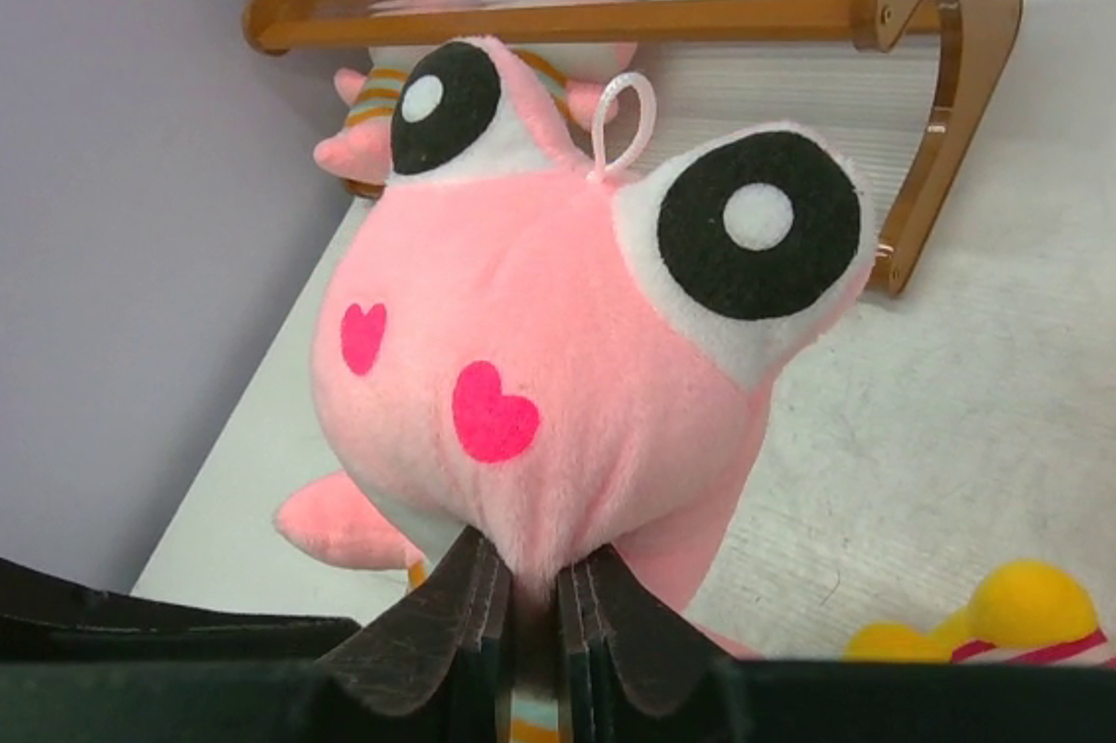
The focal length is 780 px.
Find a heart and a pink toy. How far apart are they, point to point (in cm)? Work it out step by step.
Heart: pixel (495, 426), depth ≈ 11.4 cm
Pink toy: pixel (557, 337), depth ≈ 11.4 cm
Difference in the image plane ≈ 1.6 cm
Depth difference = 11.4 - 11.4 = 0.0 cm
Total distance = √(difference in the image plane² + depth difference²) = √(1.6² + 0.0²) = 1.6 cm
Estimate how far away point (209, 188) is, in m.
0.644
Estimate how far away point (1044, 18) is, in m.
0.434
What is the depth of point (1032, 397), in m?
0.368
